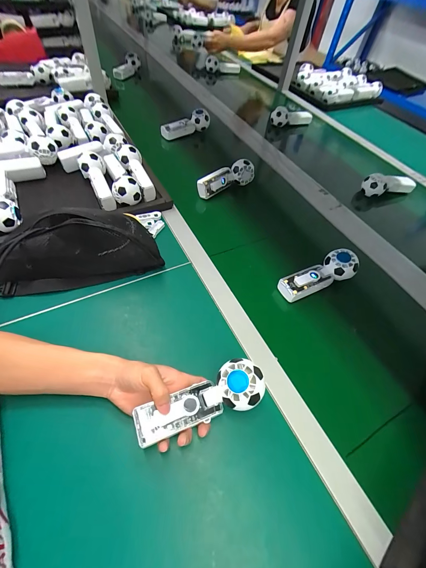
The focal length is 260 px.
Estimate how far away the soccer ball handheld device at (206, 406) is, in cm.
32.4
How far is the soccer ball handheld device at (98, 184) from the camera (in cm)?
57.7
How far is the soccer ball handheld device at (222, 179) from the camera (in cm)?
65.9
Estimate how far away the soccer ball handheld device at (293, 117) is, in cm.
98.6
